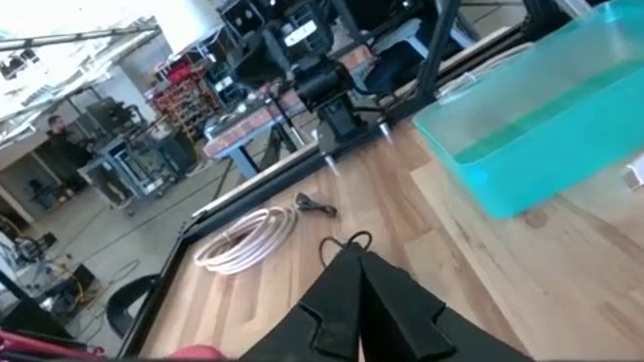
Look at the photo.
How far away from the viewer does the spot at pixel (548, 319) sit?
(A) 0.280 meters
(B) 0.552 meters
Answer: (A)
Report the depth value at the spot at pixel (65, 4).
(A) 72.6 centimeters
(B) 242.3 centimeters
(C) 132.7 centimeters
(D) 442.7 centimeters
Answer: (D)
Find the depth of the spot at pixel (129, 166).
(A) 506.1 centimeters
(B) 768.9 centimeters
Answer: (A)
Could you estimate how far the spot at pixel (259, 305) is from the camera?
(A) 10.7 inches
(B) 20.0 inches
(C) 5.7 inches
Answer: (B)
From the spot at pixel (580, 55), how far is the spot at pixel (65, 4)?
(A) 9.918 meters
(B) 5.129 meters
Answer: (B)
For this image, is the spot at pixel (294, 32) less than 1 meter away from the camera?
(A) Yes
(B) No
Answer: (A)
